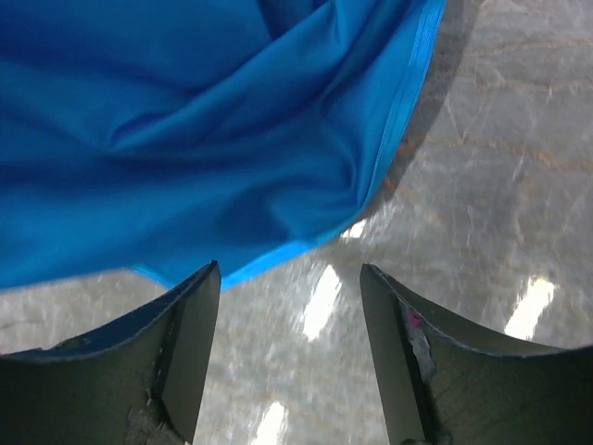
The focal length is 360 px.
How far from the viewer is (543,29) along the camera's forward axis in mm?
144

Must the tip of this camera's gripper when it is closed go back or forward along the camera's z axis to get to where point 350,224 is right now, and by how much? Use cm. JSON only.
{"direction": "forward", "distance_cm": 3.6}

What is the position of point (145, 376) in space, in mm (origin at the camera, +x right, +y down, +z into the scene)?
(-32, 33, 77)

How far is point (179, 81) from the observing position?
151 millimetres

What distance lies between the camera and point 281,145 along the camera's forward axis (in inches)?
6.91

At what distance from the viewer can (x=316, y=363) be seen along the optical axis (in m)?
0.20

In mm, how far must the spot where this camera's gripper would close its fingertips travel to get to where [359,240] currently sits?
50

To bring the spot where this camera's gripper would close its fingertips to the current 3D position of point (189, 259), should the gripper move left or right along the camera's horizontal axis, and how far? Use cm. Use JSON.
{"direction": "left", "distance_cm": 4.9}

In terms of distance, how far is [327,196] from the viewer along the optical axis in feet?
0.58

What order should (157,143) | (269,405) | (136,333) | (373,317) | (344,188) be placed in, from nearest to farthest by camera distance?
(136,333)
(373,317)
(157,143)
(344,188)
(269,405)

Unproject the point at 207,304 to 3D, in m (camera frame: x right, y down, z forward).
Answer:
(-0.032, 0.029, 0.130)

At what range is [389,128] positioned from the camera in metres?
0.16

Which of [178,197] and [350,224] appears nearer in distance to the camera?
[178,197]

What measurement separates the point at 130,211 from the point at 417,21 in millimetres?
139

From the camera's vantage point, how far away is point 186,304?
105 mm

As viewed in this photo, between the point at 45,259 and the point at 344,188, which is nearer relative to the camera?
the point at 45,259

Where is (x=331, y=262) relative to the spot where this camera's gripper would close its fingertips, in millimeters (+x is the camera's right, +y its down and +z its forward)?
(21, 0, 42)

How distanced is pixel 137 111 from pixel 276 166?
6.5cm

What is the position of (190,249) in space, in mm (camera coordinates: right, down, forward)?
(-49, 12, 170)

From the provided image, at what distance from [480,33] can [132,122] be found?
0.15 metres

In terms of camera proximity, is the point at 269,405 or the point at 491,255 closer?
the point at 491,255

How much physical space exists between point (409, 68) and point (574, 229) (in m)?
0.09

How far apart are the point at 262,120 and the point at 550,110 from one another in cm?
12.1

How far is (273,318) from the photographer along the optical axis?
20.8cm

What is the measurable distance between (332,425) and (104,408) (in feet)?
0.54

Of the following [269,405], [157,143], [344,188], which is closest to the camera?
[157,143]

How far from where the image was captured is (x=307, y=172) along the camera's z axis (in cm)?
17.5
